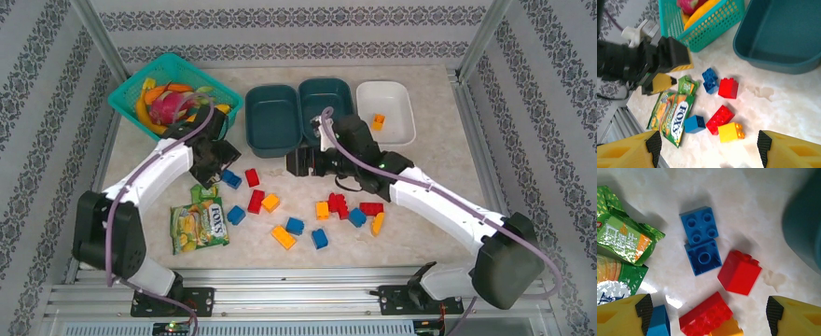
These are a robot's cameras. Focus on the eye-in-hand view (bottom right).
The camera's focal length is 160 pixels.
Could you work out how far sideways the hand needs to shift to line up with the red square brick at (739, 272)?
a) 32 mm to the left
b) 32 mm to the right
b) 32 mm to the right
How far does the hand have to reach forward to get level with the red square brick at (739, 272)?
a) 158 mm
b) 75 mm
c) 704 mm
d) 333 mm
b) 75 mm
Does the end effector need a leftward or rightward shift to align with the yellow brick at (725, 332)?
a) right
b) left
a) right
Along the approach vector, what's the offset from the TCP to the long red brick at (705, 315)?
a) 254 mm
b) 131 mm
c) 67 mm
c) 67 mm
